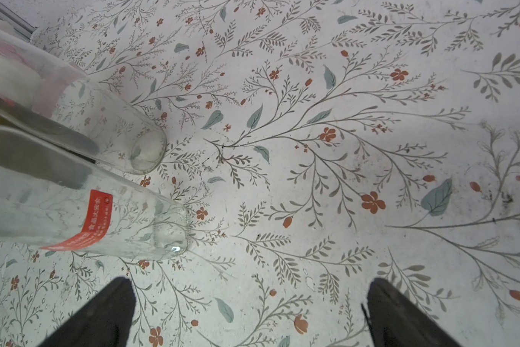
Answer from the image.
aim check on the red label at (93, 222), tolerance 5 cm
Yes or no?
no
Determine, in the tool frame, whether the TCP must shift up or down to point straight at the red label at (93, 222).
Go down.
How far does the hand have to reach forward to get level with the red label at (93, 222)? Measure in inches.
Something like 3.5 in.
